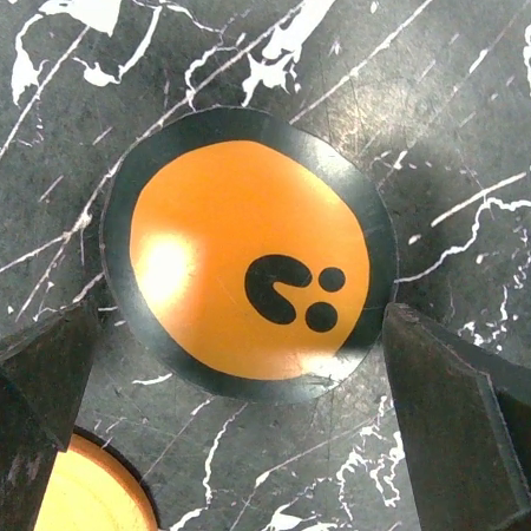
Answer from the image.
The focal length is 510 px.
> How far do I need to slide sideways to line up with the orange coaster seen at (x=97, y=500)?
The lateral shift required before the jaws line up with the orange coaster seen at (x=97, y=500) is 5 cm to the left.
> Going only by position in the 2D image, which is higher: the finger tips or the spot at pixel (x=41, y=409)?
In the 2D image, the finger tips appear higher than the spot at pixel (x=41, y=409).
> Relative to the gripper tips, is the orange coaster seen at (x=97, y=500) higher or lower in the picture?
The orange coaster seen at (x=97, y=500) is lower in the picture.
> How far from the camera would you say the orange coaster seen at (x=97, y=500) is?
The orange coaster seen at (x=97, y=500) appears at a camera distance of 17 cm.
